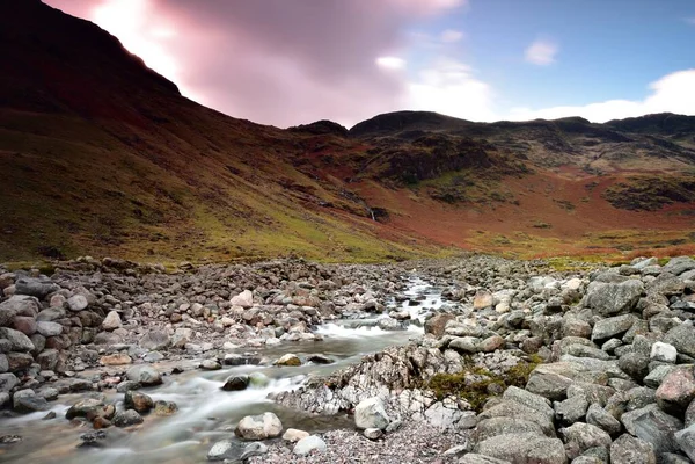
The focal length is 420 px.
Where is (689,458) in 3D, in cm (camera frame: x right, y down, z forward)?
(600, 397, 736)

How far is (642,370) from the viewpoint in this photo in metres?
10.8

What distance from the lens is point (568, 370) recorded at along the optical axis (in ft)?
38.8

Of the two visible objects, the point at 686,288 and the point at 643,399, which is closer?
the point at 643,399

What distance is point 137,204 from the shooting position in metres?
79.4

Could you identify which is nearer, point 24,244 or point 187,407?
point 187,407

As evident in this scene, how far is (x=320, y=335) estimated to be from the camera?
25.8 metres

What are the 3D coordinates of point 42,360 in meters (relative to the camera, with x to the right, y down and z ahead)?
(-12.64, 5.30, 17.38)

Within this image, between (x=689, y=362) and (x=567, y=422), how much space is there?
376 cm

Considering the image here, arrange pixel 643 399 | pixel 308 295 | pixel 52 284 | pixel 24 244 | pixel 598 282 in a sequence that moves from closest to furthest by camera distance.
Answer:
pixel 643 399 → pixel 598 282 → pixel 52 284 → pixel 308 295 → pixel 24 244

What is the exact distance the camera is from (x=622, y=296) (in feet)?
52.1

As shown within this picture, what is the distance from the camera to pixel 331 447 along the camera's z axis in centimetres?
1084

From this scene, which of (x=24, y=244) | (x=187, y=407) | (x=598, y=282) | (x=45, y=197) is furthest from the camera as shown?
(x=45, y=197)

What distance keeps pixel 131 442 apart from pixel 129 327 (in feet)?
44.3

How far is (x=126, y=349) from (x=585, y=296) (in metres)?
21.8

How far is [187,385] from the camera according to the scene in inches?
671

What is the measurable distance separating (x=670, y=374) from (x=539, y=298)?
16832 millimetres

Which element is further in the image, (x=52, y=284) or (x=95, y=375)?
(x=52, y=284)

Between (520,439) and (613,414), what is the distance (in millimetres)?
2279

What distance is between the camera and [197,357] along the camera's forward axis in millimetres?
20672

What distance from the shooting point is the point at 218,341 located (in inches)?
925

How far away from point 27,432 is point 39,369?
17.1 ft

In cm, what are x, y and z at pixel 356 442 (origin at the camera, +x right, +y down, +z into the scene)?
(23, 555, 1109)
